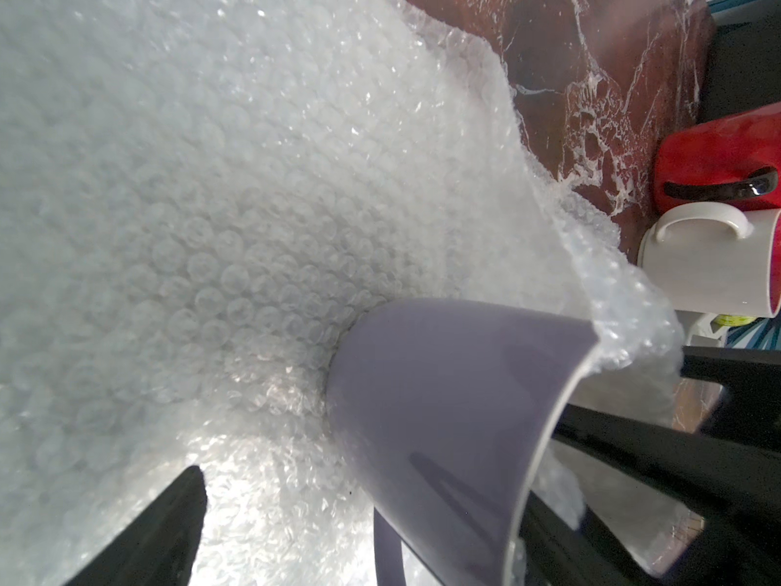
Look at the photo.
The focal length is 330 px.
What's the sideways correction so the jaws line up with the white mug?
Laterally, the white mug lies away from the gripper tips by 31.3 cm right.

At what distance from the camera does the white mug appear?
Seen from the camera, the white mug lies at a depth of 27.5 cm.

